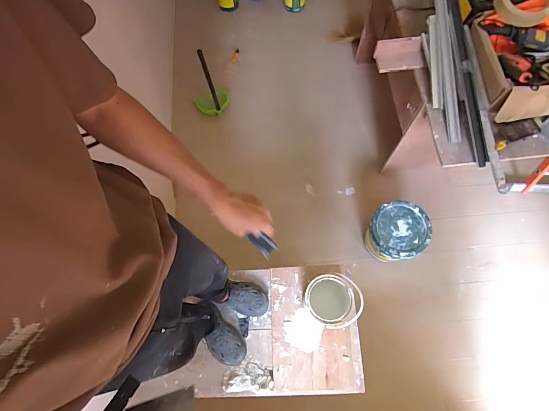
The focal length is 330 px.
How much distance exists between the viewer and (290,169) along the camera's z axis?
6.453 ft

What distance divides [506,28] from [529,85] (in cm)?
25.5

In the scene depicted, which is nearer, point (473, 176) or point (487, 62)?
point (487, 62)

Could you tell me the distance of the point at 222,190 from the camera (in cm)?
53.6

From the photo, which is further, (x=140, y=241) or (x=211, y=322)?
(x=211, y=322)

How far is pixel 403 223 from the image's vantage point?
166.7 cm

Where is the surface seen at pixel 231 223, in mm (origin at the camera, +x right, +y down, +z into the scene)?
(-74, 31, 565)

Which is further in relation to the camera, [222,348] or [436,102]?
[436,102]

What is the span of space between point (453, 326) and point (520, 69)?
4.224 feet

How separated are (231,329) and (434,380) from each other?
3.799 feet

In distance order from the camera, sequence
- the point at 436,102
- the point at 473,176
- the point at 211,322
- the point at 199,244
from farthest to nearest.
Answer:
1. the point at 473,176
2. the point at 436,102
3. the point at 211,322
4. the point at 199,244

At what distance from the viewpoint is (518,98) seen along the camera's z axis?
120.9 cm

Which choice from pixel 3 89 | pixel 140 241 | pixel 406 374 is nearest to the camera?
pixel 3 89

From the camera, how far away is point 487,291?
5.970 feet

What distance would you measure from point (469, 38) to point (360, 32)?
96.2 centimetres

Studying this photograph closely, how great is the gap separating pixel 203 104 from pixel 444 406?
7.069 feet

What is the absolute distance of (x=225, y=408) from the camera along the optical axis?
1.601 m

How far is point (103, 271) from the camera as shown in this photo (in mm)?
325

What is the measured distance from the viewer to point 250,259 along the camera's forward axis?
1.907 metres

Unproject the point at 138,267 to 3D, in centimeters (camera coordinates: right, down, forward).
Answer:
(-15.3, 6.9, 37.3)

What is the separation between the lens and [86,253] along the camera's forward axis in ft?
0.991

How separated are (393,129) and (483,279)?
0.990 m

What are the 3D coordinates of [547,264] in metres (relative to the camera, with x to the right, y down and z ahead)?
(1.529, 0.330, 1.862)
